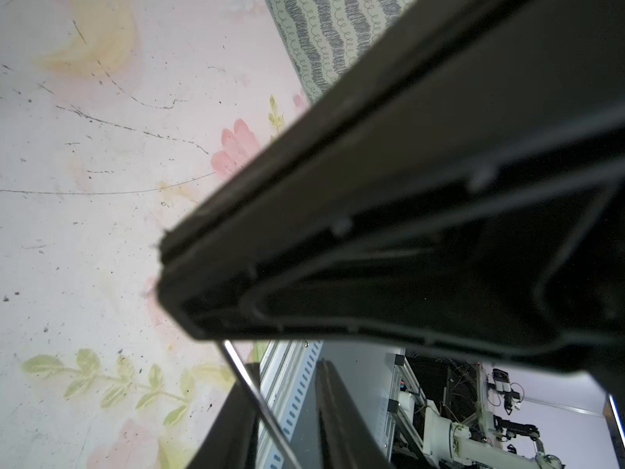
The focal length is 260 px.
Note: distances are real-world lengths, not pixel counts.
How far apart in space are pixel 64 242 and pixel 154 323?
0.108m

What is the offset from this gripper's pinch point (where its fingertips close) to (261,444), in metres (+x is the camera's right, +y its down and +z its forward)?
(-0.063, 0.225, 0.271)

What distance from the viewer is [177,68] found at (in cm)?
30.3

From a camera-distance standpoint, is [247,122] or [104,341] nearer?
[104,341]

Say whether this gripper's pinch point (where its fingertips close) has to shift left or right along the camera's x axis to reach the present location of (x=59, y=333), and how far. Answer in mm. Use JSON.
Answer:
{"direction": "left", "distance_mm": 198}

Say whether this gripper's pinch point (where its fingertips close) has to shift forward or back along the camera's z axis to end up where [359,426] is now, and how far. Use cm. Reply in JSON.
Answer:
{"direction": "back", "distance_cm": 2.8}

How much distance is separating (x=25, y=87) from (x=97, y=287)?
0.536 ft

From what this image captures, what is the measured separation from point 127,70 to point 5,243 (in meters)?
0.189

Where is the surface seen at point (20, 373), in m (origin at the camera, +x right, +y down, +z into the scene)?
(-0.218, 0.097, 0.178)

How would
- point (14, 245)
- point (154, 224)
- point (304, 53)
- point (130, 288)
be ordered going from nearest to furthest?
point (14, 245)
point (130, 288)
point (154, 224)
point (304, 53)

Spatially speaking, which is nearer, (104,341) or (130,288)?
(104,341)

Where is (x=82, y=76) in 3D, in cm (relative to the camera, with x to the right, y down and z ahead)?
(-21.3, -13.7, 22.1)

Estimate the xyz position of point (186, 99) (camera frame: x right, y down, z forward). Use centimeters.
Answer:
(-15.7, -15.7, 31.0)

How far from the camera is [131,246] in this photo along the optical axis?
0.809ft

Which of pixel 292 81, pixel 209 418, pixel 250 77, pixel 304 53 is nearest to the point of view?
pixel 209 418

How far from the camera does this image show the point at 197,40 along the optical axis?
32.9 cm

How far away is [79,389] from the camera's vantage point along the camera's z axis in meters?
0.206

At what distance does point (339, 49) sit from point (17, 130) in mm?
539

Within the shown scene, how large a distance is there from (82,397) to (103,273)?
3.83 inches

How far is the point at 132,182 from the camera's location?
0.824 ft

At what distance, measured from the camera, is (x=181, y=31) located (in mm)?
310

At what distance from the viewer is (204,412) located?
30.2 centimetres

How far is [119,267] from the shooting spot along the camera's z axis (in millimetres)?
237

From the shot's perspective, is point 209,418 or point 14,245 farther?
point 209,418

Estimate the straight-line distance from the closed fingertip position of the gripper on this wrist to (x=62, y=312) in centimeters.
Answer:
22.4

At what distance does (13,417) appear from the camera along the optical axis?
17.4 cm

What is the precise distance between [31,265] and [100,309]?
62mm
